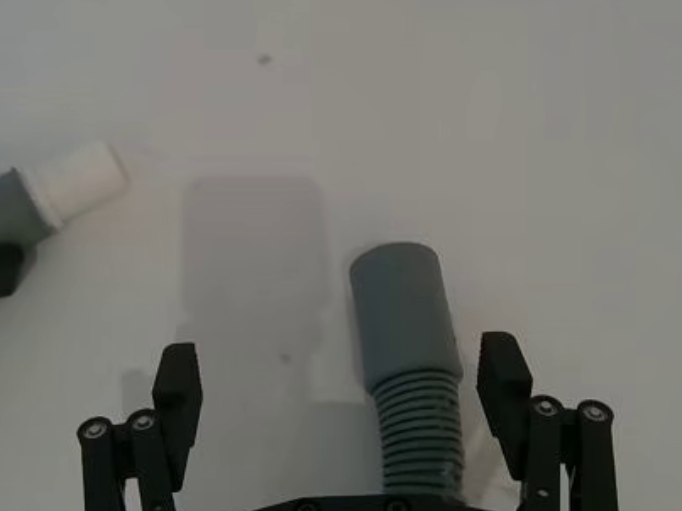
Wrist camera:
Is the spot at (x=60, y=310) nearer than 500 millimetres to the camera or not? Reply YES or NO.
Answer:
YES.
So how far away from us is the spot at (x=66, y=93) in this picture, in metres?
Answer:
Close to 0.302 metres.
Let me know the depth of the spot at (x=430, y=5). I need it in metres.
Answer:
0.328 metres, roughly.
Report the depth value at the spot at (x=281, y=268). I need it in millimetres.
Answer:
Looks like 274 millimetres.
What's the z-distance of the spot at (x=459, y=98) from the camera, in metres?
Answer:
The spot at (x=459, y=98) sits about 0.305 metres away.
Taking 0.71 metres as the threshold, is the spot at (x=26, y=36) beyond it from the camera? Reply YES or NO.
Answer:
NO.
